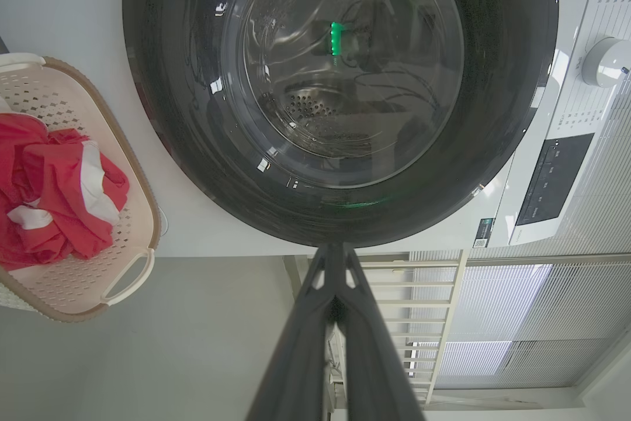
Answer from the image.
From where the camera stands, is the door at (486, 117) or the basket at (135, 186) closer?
door
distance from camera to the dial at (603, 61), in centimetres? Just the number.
32.8
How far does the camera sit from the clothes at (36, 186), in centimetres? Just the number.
32.6
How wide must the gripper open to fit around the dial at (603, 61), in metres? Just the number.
0.055
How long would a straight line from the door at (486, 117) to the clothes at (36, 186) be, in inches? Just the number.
22.0
